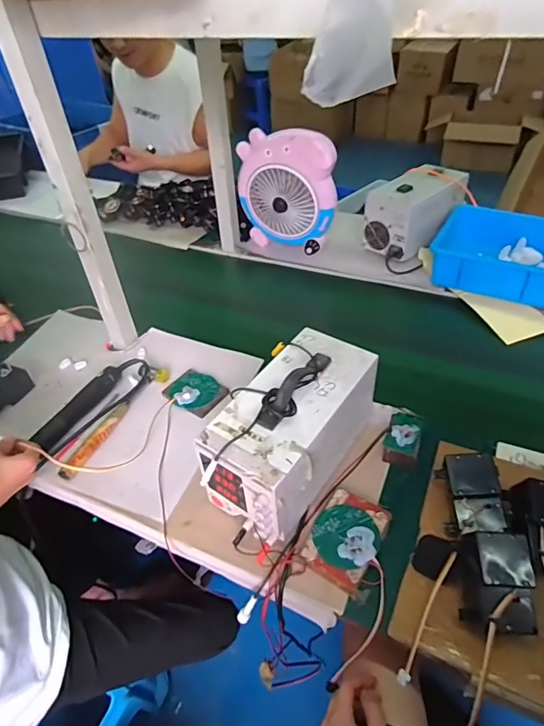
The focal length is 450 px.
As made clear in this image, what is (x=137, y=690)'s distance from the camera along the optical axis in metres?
1.026

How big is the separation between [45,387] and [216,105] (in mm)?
688

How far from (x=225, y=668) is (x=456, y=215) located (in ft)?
4.024

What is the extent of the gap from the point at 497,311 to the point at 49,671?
1.003 meters

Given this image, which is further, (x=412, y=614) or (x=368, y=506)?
(x=368, y=506)

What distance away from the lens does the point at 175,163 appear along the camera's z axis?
1425mm

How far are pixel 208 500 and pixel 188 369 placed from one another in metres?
0.280

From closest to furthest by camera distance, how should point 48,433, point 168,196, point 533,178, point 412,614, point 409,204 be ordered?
point 412,614 < point 48,433 < point 409,204 < point 168,196 < point 533,178

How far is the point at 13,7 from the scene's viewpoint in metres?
0.545

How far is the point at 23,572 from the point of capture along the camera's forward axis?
0.696 meters

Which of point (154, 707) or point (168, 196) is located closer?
point (154, 707)

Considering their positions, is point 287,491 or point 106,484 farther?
point 106,484

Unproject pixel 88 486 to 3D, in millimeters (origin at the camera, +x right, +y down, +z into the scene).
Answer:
(-277, 186, 672)

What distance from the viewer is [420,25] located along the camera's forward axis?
1.378 feet

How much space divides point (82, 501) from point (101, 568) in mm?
576

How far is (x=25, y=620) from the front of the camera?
66.7cm

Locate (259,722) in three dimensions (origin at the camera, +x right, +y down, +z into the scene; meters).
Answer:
(-0.029, 0.826, 1.023)

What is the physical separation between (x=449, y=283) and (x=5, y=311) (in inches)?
34.71

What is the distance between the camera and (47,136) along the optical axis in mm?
634

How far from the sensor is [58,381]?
84.3cm

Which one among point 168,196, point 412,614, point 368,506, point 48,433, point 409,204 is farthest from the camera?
point 168,196

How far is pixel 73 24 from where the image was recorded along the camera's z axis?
1.863ft

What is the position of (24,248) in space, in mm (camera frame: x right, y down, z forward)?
(-771, -355, 1387)
